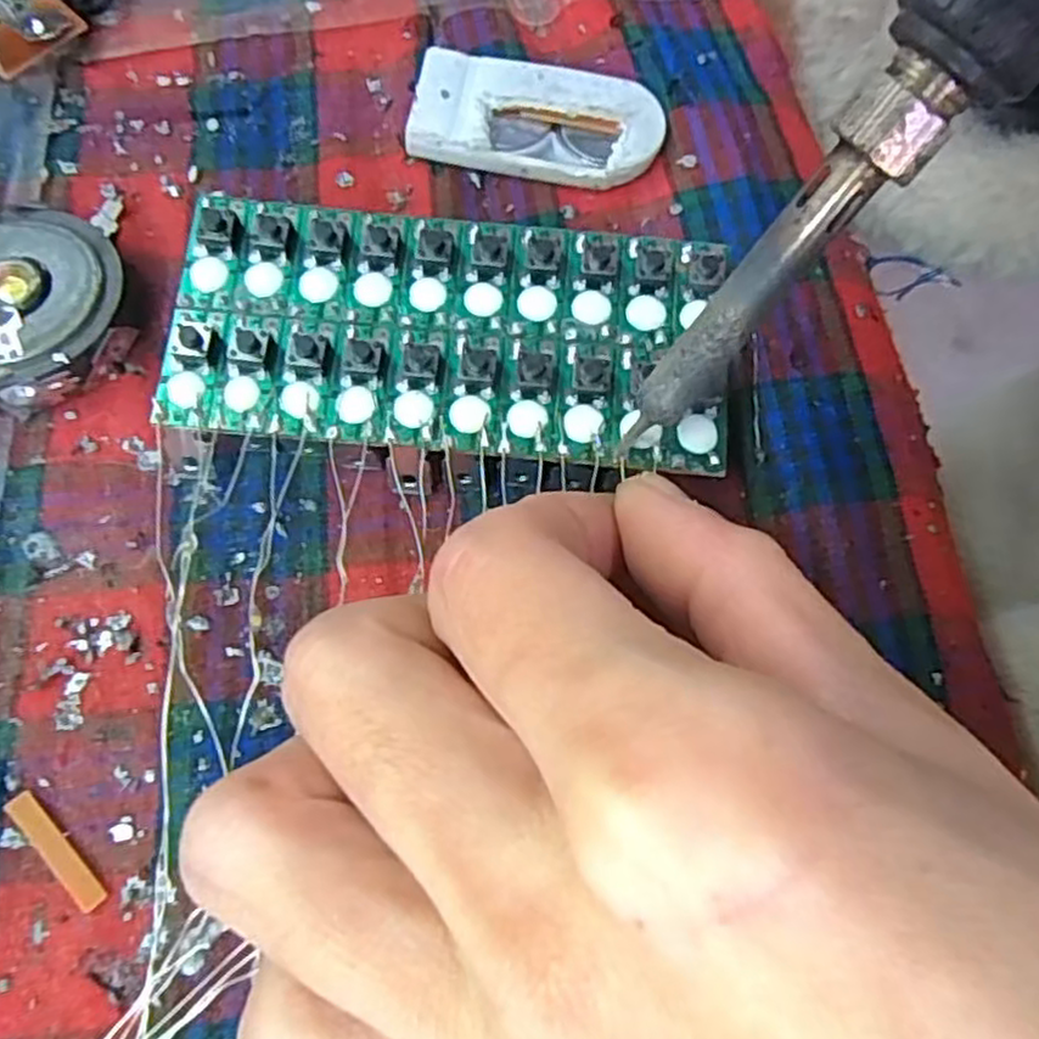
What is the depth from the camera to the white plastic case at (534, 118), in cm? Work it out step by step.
Opposite edges: (412, 100), (663, 144)
Real size across the view ~ 5.3 cm
Size in pixels = sqrt((663 - 412)**2 + (144 - 100)**2) = 255 px
Focal length ~ 820 px
Distance = focal length * real size / size in pixels = 820 * 5.3 / 255 = 17.0 cm
